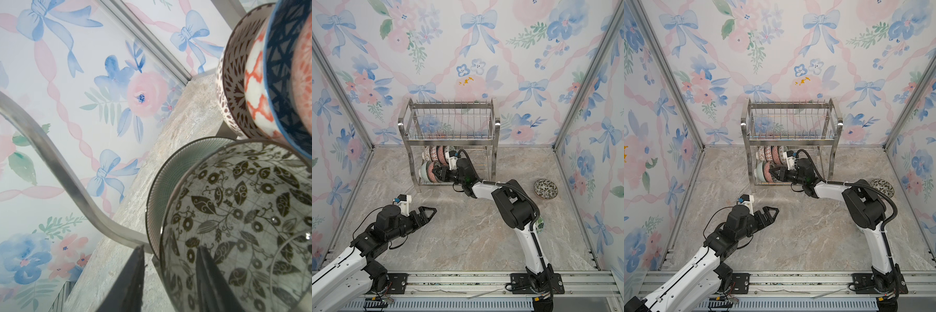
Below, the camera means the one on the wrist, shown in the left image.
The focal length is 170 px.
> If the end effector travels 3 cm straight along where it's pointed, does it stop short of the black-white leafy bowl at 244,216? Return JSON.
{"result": true}
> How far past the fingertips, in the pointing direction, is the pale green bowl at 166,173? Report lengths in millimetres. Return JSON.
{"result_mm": 50}
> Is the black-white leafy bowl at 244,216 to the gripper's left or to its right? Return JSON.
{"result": "right"}
